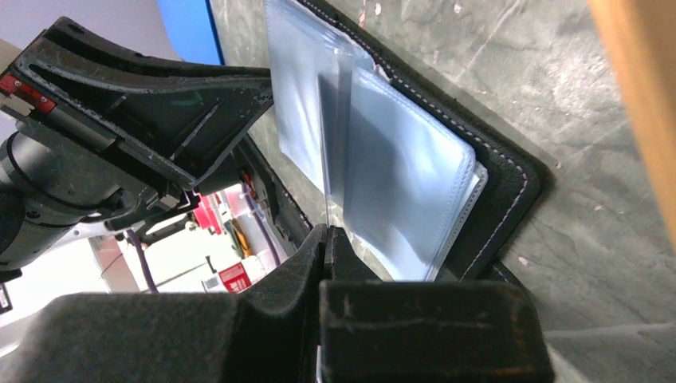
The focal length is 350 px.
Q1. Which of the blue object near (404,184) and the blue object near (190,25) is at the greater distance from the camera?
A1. The blue object near (190,25).

